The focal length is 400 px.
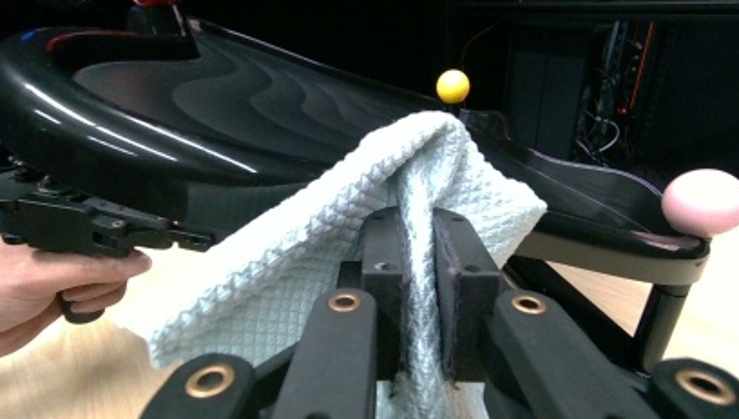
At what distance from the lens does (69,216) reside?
8.09 inches

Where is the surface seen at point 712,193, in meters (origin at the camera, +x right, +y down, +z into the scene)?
(0.174, -0.008, 0.196)

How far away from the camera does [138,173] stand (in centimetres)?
11.0

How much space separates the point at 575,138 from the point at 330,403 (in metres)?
1.408

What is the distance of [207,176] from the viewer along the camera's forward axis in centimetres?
9.2

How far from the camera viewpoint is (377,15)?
46.05 inches

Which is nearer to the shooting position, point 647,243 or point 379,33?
point 647,243

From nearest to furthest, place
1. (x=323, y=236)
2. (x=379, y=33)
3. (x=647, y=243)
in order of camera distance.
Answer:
(x=323, y=236)
(x=647, y=243)
(x=379, y=33)

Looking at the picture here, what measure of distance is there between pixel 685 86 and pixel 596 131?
0.971ft

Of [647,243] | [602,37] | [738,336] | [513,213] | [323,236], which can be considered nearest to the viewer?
[323,236]

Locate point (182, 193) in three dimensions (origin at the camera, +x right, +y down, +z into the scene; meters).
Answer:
(-0.046, -0.004, 0.096)

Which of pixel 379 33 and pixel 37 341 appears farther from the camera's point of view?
pixel 379 33

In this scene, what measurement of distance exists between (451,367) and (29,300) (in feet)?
0.827

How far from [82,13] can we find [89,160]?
920 mm

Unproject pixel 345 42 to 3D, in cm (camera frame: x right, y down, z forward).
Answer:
(-7.0, -48.1, 113.8)

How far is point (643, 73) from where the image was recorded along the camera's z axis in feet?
4.805

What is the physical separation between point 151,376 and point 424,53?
126.0 cm

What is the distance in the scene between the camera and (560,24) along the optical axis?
1.080m

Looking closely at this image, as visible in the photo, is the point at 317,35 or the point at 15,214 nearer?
the point at 15,214

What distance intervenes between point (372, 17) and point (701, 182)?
1.121 metres

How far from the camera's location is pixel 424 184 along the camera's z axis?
105 mm

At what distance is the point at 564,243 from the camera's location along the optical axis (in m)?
0.174

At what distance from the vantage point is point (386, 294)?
0.075 metres
